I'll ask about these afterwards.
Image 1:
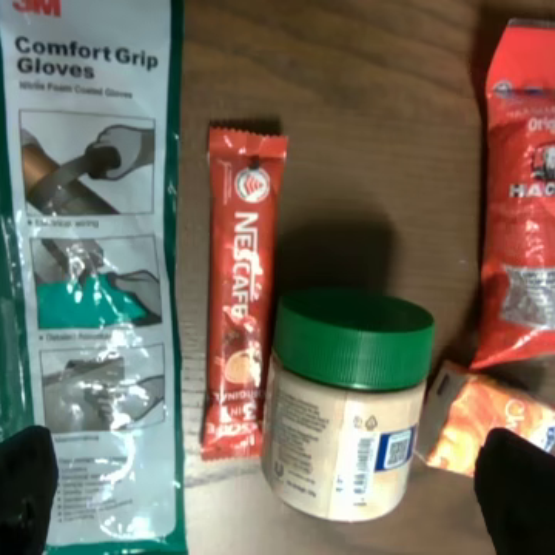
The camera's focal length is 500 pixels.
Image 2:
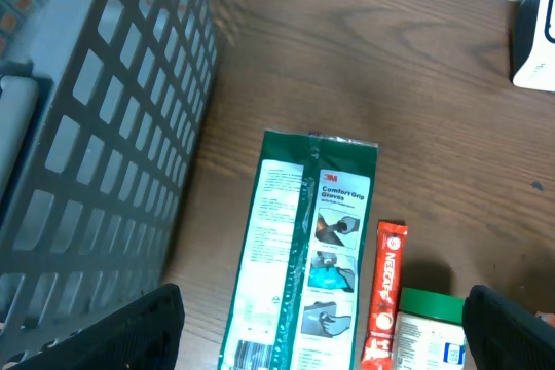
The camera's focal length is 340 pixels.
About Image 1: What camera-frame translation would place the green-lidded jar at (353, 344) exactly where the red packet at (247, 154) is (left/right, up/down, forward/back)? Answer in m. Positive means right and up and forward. -0.040, +0.076, +0.027
